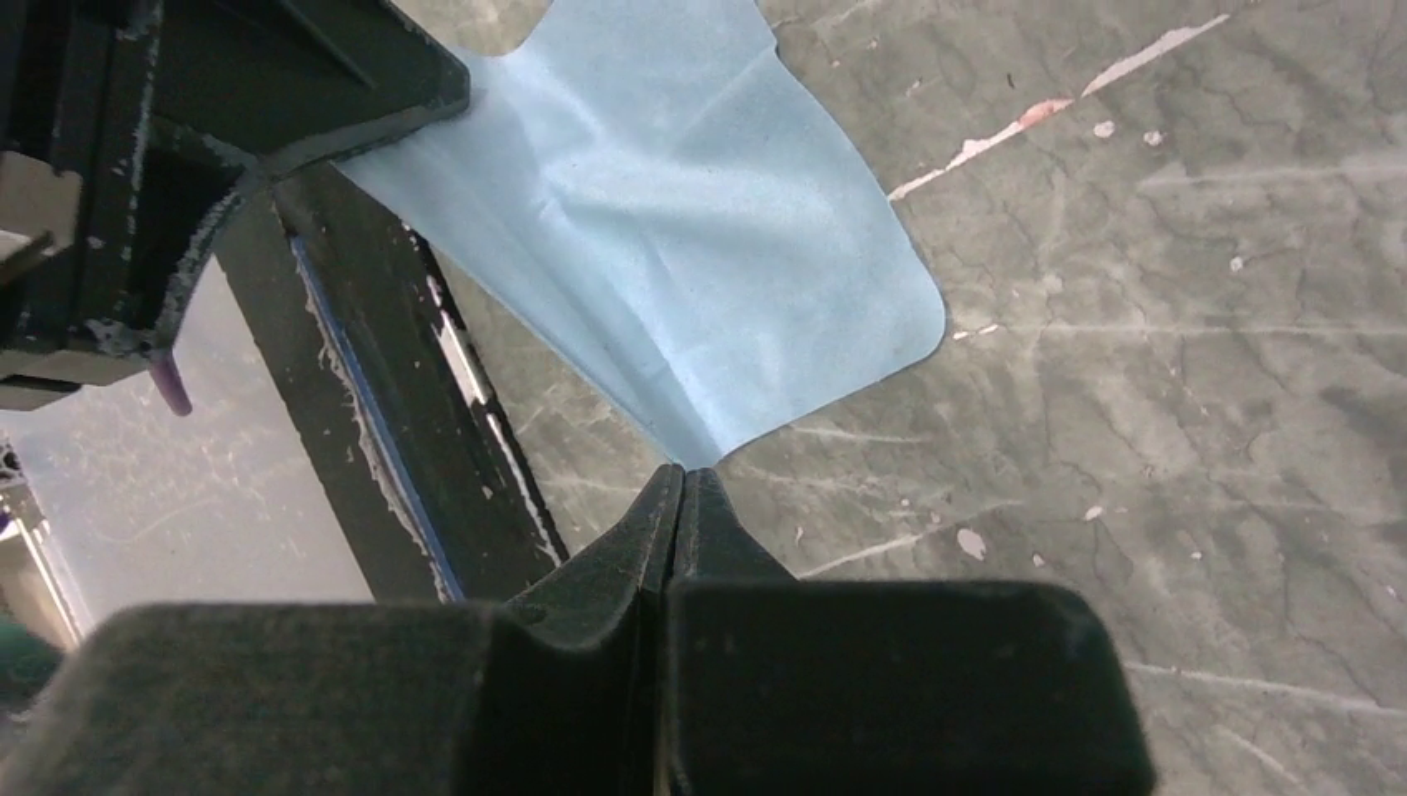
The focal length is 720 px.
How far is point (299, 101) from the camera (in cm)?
13.9
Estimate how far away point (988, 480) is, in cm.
17.0
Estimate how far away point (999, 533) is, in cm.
17.2
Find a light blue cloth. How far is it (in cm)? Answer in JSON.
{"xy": [647, 191], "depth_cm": 19.0}
